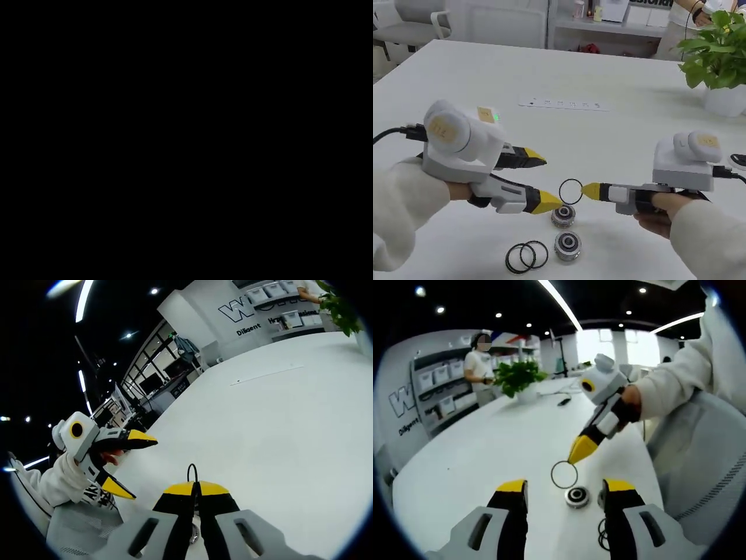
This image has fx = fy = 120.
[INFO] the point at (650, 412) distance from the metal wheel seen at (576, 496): 20.6 cm
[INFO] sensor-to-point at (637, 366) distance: 414.9 cm
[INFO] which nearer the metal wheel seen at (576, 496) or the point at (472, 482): The metal wheel seen at (576, 496)
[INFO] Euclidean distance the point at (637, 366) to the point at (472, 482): 575.5 cm
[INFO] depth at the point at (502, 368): 67.6 cm
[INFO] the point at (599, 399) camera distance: 23.2 cm
